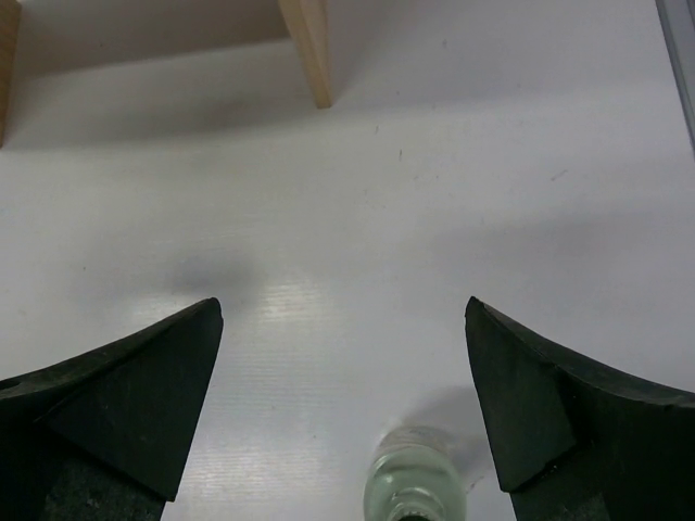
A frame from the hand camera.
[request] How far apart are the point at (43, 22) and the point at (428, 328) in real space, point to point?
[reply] It's about 58.2 centimeters.
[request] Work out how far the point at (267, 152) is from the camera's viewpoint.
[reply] Around 43.9 centimeters.
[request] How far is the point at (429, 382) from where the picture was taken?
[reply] Somewhere near 37.1 centimeters.
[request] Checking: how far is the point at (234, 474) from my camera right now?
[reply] Approximately 37.5 centimeters.
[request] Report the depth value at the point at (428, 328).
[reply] The camera is 38.1 centimeters from the point at (428, 328).
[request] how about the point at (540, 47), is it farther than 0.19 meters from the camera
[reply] yes
